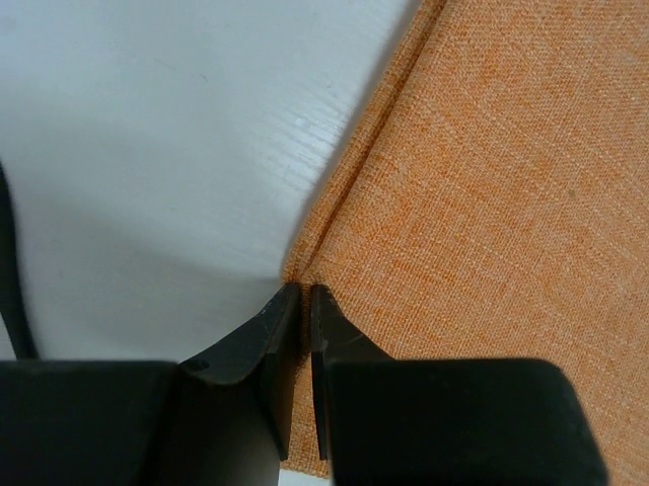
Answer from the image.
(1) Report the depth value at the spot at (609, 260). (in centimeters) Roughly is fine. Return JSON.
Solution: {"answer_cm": 17}
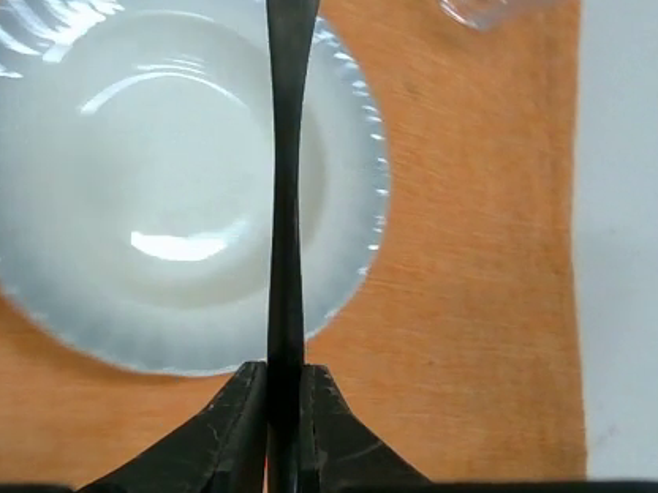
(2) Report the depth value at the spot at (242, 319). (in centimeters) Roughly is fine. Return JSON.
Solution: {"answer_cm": 26}
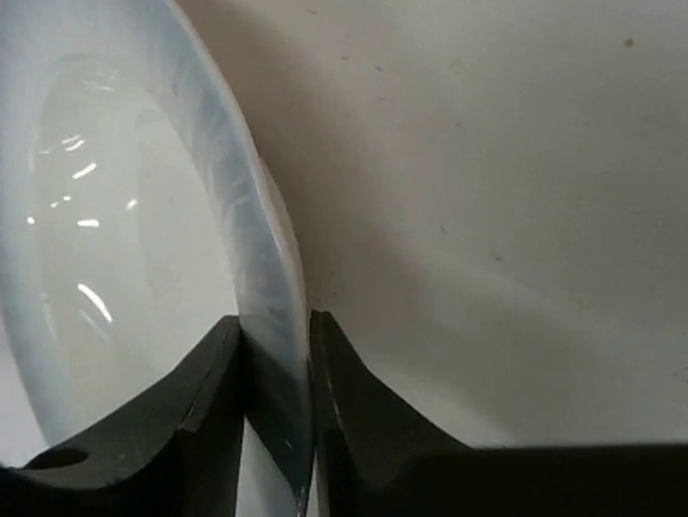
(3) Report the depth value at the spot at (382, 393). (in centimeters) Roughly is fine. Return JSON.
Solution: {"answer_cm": 10}
